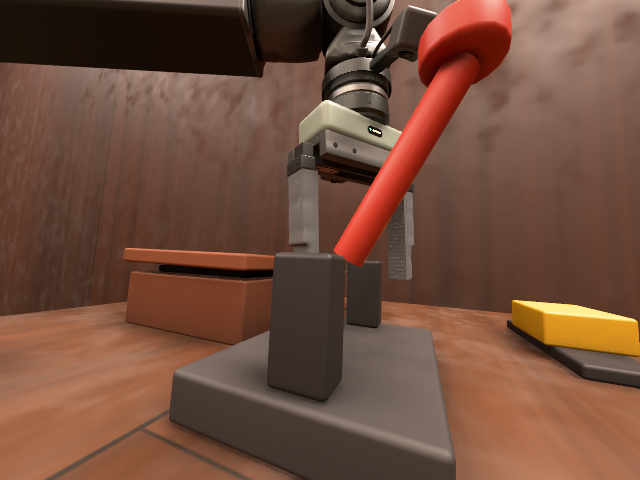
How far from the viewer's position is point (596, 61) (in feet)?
1.163

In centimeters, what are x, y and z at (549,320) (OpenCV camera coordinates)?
(14.9, 5.2, 15.5)

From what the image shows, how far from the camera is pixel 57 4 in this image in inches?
8.07

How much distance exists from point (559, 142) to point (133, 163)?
106.1cm

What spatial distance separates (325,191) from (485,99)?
0.318 meters

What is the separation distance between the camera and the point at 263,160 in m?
0.574

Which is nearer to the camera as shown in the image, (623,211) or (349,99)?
(349,99)

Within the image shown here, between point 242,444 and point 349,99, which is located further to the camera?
point 349,99

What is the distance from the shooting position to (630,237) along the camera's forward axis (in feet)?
1.054

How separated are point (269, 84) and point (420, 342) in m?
0.667

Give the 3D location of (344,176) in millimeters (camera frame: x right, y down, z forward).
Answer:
(25, -65, 246)

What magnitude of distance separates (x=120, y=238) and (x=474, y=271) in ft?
3.164

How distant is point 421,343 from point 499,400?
0.035 meters

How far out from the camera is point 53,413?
8.2 cm

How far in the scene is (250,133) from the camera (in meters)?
0.599

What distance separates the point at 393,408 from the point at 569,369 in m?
0.148

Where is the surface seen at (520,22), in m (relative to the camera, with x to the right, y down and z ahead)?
(0.335, -0.363, 0.398)

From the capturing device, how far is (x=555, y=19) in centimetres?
38.0

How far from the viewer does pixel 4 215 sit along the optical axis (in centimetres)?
113.3

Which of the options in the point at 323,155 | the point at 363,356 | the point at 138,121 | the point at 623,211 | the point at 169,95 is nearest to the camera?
the point at 363,356

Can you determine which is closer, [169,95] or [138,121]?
[169,95]

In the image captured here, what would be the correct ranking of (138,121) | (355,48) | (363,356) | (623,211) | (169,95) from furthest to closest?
(138,121) → (169,95) → (623,211) → (355,48) → (363,356)

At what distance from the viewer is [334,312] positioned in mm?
70
